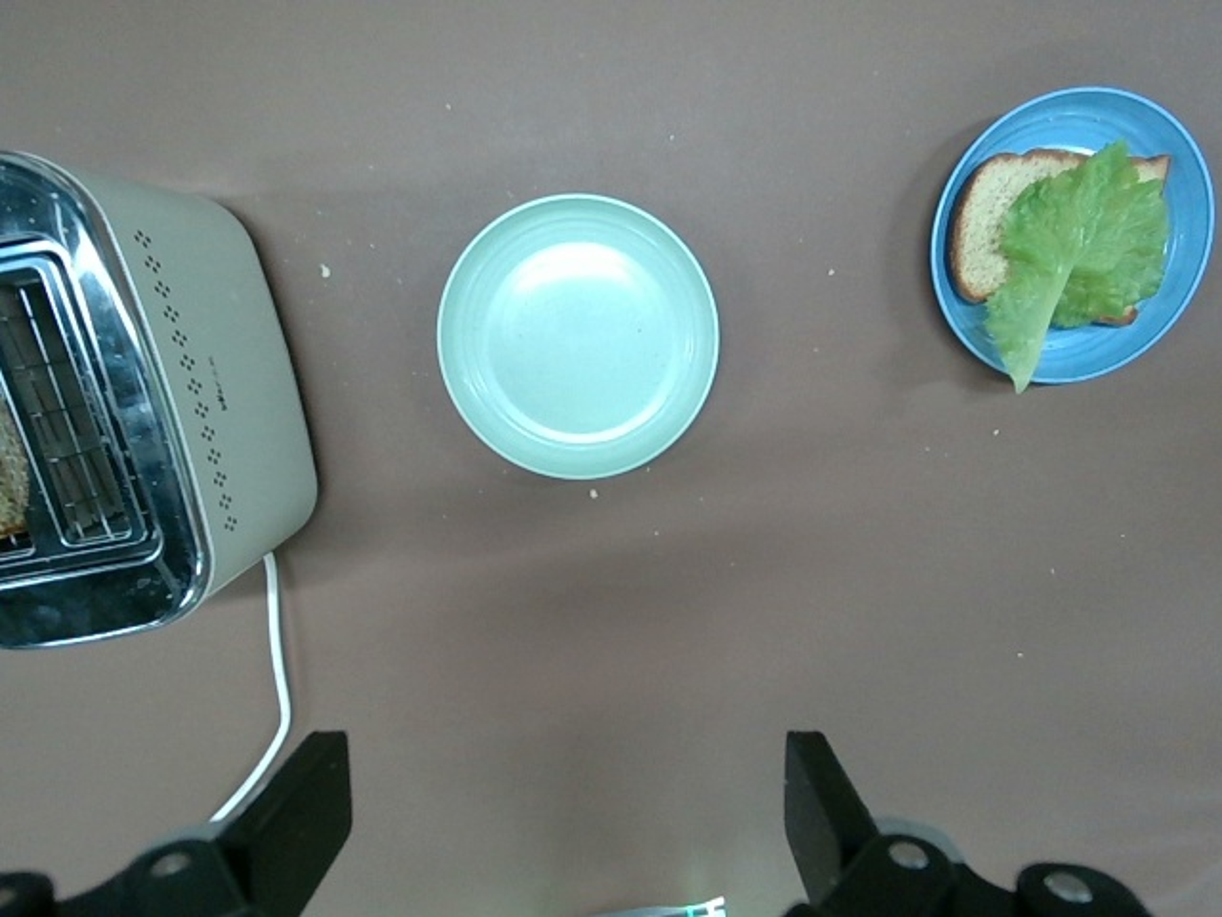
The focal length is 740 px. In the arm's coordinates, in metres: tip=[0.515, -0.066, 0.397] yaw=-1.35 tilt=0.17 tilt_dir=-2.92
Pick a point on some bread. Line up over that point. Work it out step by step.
Bread: at (14, 467)
Going straight down, the gripper lands at: (603, 415)
Error right in the picture ~ -0.302 m
Error up in the picture ~ 0.010 m, after correcting for the viewing angle (in raw pixels, the point is below the landing spot)
Picture right, in the arm's axes = (cos(yaw), sin(yaw)) = (cos(-1.35), sin(-1.35)) = (0.219, -0.976)
Picture up, in the arm's axes = (-sin(yaw), cos(yaw)) = (0.976, 0.219)
Move = error right * picture right + error up * picture up = -0.302 * (0.219, -0.976) + 0.010 * (0.976, 0.219) = (-0.056, 0.297) m
Target = tip + move = (0.515, -0.066) + (-0.056, 0.297) = (0.459, 0.231) m
Length of the move = sqrt((-0.056)**2 + 0.297**2) = 0.302 m
Lined up to begin with (within 0.02 m)? 0.302 >= 0.02, so no
